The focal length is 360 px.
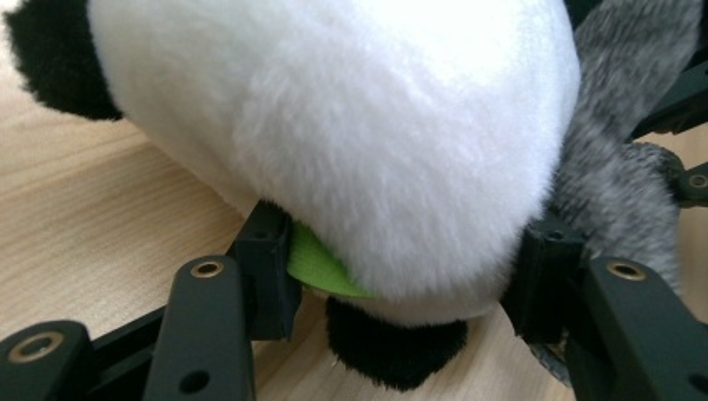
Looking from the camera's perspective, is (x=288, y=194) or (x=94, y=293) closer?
(x=288, y=194)

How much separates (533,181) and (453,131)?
26mm

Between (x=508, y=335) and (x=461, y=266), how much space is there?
8.7 cm

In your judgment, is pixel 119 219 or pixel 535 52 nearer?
pixel 535 52

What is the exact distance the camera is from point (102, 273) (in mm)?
109

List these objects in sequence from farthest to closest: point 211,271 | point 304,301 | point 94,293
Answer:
point 304,301 → point 94,293 → point 211,271

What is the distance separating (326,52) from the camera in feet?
0.257

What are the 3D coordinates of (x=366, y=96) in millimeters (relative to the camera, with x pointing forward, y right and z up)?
(79, 3, 23)

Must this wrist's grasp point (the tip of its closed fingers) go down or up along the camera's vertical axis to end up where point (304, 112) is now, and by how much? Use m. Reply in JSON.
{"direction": "up", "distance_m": 0.021}

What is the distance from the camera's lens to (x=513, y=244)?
0.261ft

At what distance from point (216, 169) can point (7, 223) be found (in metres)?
0.066

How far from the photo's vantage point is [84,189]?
119 mm

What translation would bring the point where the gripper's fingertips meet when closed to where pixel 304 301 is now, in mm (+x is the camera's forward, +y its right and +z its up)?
(16, -27, -33)

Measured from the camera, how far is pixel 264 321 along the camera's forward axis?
0.076 metres

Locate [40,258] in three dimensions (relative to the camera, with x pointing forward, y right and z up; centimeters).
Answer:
(10.5, -9.1, -1.7)

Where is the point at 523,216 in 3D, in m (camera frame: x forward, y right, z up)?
(0.085, 0.040, -0.004)

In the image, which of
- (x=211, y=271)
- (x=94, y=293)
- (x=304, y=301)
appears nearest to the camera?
(x=211, y=271)

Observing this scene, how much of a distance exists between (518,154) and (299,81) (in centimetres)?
5.4

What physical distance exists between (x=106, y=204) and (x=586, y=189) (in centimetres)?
15.5

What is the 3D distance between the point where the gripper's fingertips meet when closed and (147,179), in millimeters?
86

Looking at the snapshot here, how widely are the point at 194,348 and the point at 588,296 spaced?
0.224 ft

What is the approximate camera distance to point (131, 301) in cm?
10.8

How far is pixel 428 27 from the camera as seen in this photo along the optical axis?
79 millimetres

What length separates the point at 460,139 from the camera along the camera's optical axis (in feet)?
0.267

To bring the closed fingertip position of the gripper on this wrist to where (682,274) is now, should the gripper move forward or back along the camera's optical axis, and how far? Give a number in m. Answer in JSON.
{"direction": "forward", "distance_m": 0.112}

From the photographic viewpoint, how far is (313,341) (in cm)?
12.1

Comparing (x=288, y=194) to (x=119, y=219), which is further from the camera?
(x=119, y=219)
